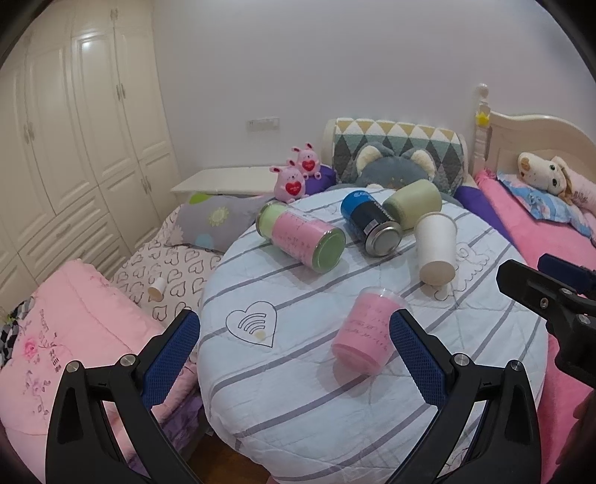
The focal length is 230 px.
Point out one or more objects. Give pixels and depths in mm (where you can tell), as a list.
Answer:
- green cup (414,203): 353 mm
- wardrobe (75,130)
- white paper cup (436,247): 262 mm
- round striped table (298,391): 193 mm

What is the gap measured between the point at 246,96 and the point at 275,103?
0.720 ft

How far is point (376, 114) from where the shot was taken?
1057 mm

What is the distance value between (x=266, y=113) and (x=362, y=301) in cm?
143.1

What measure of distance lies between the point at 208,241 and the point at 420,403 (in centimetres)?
112.9

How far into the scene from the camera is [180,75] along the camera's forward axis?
1.276 metres

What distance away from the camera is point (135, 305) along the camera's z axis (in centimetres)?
66.5

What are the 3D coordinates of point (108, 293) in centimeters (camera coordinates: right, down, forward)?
(-67.9, 18.1, 63.3)

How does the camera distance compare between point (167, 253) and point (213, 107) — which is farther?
point (213, 107)

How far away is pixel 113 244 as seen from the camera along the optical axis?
1.367 m

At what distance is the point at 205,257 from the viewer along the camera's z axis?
109.4 cm

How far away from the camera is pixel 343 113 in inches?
44.55

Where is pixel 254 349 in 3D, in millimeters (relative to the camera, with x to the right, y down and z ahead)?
(-43, 118, 237)

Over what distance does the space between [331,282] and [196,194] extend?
1.288m

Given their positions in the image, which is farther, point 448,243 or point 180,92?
point 180,92

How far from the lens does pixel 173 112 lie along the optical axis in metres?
1.521

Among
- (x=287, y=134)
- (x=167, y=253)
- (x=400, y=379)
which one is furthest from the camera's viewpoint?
(x=287, y=134)

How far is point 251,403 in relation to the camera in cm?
18.5
